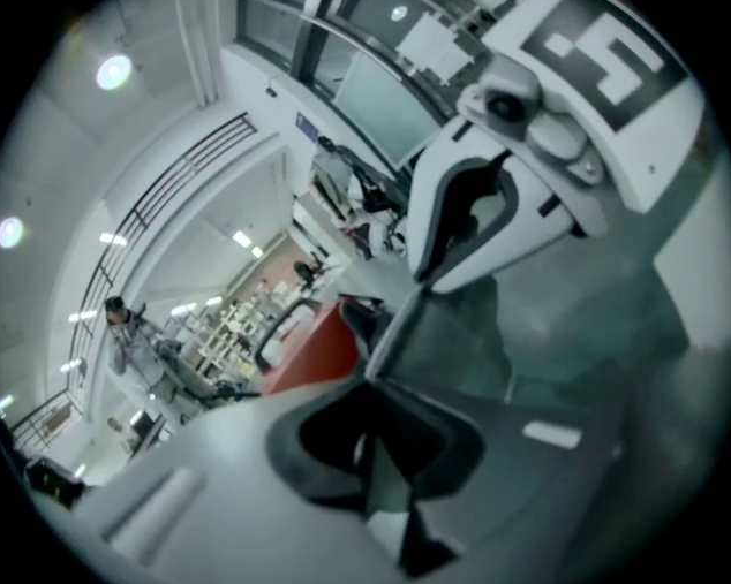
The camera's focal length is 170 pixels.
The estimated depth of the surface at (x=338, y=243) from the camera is 312.7 centimetres.
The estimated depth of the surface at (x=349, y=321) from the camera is 18.4 centimetres.
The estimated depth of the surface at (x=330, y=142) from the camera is 153.8 centimetres.
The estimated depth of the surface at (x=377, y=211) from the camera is 182.1 centimetres.
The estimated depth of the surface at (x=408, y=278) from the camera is 112.9 centimetres.
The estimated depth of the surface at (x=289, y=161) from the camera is 259.5 centimetres.
